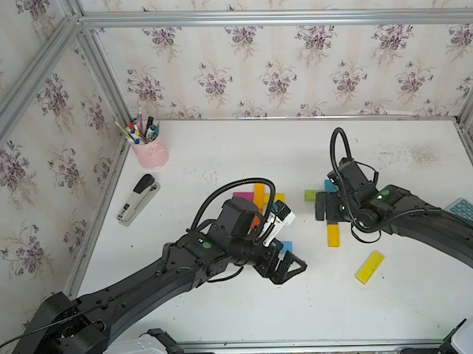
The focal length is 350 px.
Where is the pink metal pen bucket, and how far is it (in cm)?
(153, 155), 104.6 cm
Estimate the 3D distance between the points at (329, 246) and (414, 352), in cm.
30.3
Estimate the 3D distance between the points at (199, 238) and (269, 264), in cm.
15.9
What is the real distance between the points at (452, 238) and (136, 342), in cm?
53.9
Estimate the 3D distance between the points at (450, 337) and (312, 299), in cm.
31.0
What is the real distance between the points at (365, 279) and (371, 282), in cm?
1.9
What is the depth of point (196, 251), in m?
0.59
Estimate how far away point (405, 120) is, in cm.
126.8
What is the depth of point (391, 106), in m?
1.27
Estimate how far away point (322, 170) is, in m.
1.10
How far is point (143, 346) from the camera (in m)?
0.60
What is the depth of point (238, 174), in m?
1.09
